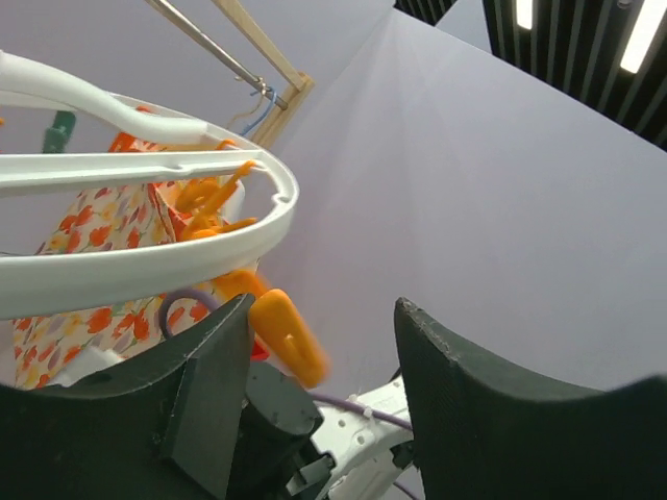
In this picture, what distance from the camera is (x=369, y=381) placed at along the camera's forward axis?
3.187 feet

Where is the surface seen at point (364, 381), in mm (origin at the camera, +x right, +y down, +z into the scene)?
(93, 306, 977)

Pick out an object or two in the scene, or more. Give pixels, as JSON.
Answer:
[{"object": "orange clip", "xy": [287, 333]}]

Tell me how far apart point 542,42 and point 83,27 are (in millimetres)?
3141

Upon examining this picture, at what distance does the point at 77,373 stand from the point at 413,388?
0.454ft

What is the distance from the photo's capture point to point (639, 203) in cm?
76.5

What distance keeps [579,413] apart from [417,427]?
0.075 m

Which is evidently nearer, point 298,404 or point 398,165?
point 298,404

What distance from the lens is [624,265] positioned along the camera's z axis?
0.766 metres

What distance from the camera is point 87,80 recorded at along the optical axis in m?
0.715

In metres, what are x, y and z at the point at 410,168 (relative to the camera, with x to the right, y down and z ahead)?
(0.204, -0.207, 0.987)

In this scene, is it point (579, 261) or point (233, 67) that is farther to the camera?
point (579, 261)

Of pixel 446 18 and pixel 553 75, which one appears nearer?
pixel 446 18

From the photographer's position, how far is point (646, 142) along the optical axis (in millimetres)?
773

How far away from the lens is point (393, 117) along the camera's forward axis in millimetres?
1027

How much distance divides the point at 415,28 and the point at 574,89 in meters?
2.625

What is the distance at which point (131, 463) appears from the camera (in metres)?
0.063

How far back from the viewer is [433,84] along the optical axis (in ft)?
3.254
